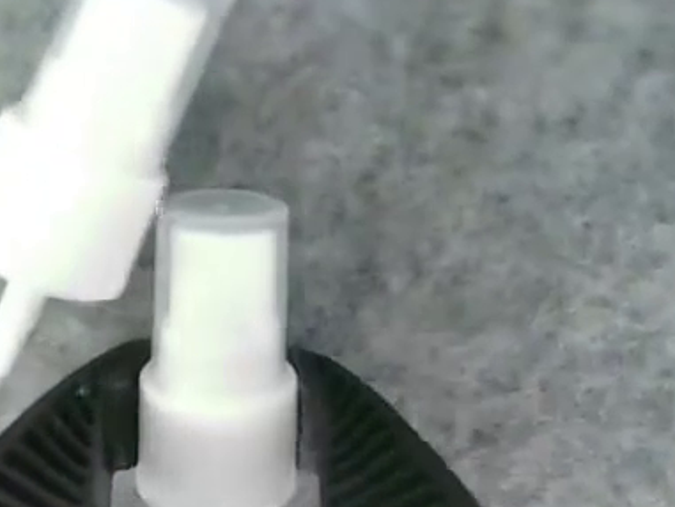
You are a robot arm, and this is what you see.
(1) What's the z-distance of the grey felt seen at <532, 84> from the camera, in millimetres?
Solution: 121 mm
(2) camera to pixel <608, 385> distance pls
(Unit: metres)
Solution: 0.139 m
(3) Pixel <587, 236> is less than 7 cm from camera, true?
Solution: Nope
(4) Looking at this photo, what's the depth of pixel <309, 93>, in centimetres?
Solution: 11.8 cm
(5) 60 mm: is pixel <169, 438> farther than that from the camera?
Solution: Yep
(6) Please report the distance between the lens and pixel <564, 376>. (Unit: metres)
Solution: 0.137 m
